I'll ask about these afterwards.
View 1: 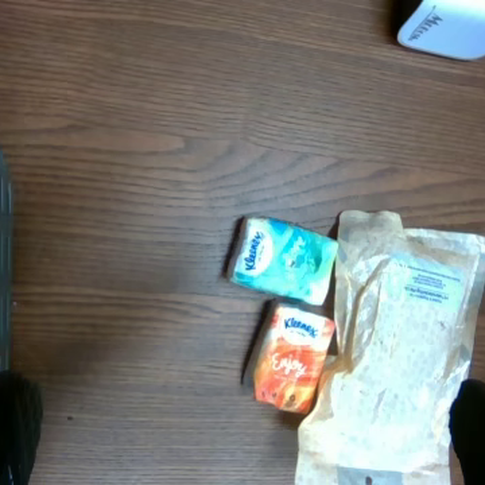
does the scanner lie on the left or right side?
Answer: Right.
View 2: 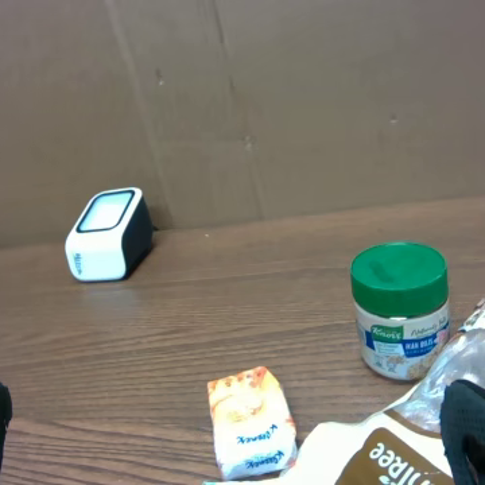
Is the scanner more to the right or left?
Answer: Left.
